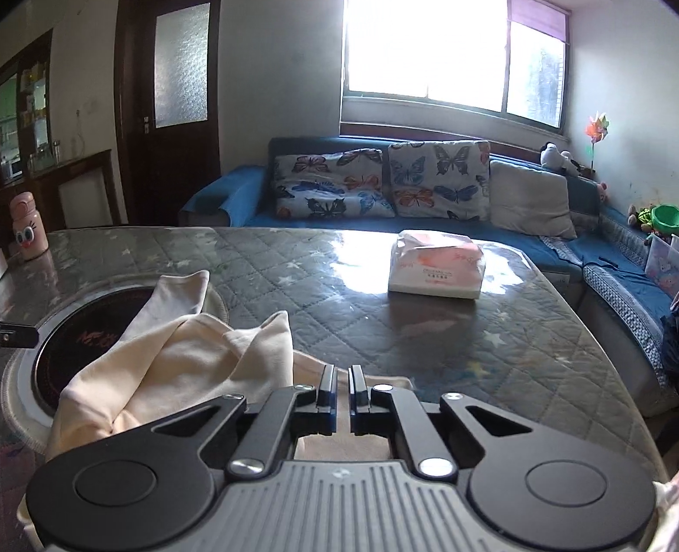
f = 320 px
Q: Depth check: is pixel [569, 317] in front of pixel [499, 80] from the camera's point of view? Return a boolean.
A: True
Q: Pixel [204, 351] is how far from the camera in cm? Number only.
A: 29.0
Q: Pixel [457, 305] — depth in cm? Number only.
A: 39.1
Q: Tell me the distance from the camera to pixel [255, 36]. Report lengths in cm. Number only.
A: 157.0
